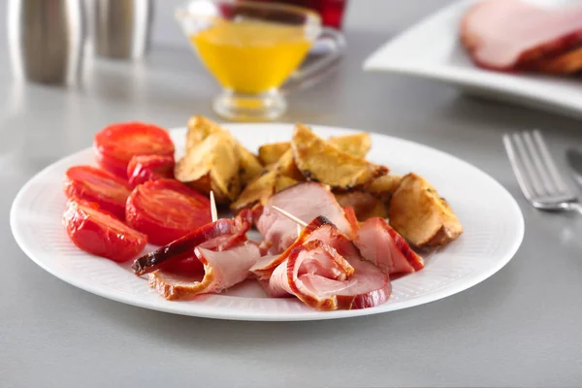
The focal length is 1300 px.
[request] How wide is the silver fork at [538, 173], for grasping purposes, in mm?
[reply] Approx. 26 millimeters
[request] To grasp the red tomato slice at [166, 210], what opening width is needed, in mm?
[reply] Approx. 45 millimeters
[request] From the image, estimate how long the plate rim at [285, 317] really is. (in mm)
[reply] Approx. 235 millimeters
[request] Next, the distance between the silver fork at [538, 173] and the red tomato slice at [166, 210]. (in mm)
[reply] Approx. 253 millimeters
